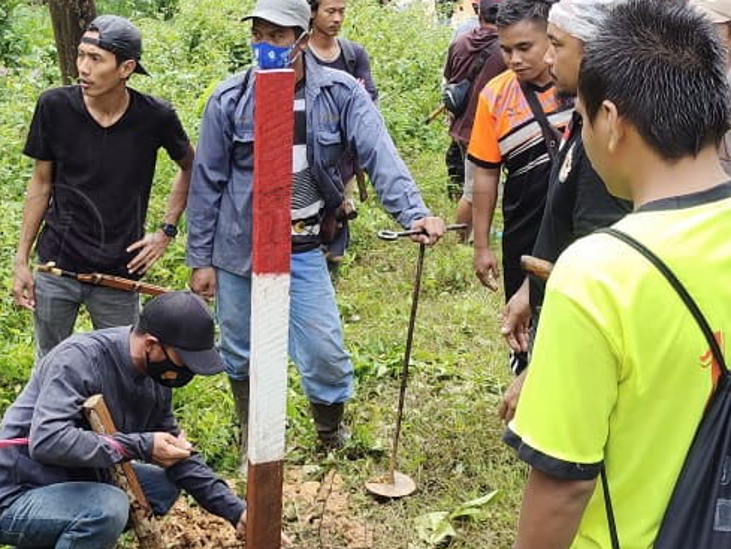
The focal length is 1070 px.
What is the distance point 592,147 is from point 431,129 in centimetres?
887

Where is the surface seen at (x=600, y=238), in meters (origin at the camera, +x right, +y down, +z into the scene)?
(0.39, -0.06, 1.88)

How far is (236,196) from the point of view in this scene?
4280 millimetres

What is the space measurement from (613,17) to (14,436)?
7.96 feet

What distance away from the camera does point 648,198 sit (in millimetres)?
1967

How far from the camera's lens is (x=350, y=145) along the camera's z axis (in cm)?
448

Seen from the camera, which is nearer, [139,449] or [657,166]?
[657,166]

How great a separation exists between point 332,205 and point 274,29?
0.79 m

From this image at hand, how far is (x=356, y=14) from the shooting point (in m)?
15.2

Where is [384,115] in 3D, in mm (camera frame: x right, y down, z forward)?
(179, -1550, 10475)

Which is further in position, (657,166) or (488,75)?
(488,75)

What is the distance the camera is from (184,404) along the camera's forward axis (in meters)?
5.03

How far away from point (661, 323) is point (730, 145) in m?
2.60

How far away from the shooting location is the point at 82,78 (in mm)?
4202

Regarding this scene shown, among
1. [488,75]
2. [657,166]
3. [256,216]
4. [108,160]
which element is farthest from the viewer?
[488,75]

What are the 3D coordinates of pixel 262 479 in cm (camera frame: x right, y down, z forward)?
(-31, 62, 323)

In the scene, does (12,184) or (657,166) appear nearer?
(657,166)

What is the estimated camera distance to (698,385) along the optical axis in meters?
1.91

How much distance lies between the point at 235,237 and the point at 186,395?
1146 mm

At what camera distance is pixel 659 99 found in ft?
6.30

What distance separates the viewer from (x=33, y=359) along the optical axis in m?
5.08

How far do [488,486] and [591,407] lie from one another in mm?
2707

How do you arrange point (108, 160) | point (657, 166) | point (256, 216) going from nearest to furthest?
point (657, 166)
point (256, 216)
point (108, 160)
